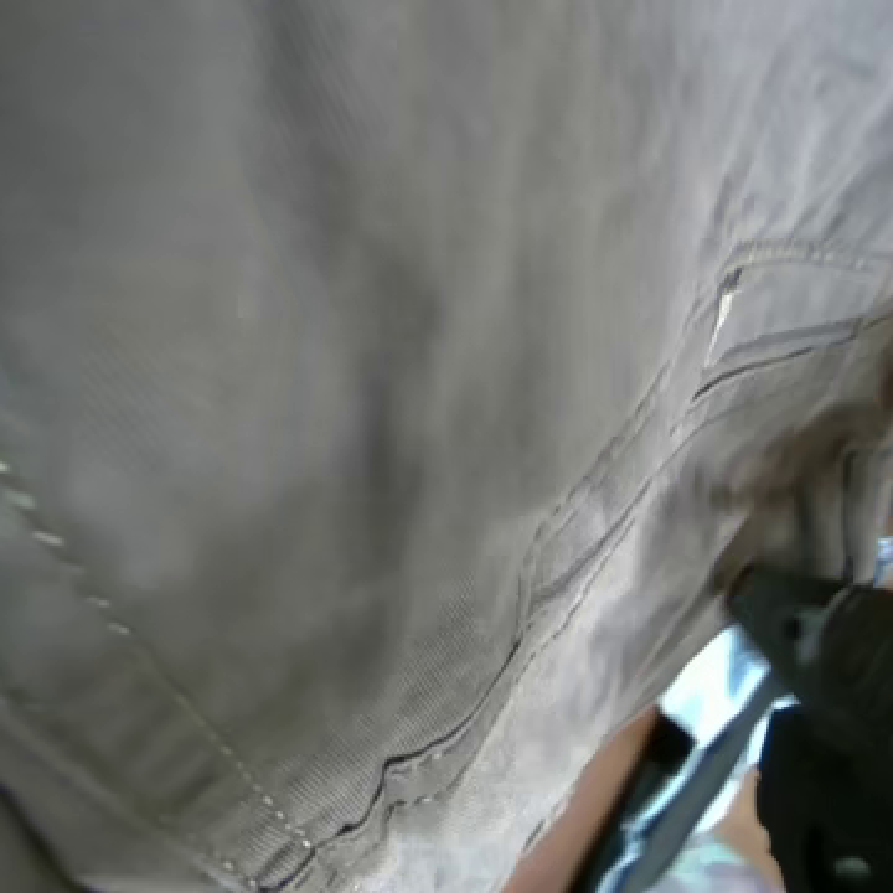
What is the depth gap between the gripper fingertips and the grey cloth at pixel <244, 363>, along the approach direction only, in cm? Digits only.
1.7

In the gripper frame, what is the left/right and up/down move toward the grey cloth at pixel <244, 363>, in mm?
left by 17; up by 40

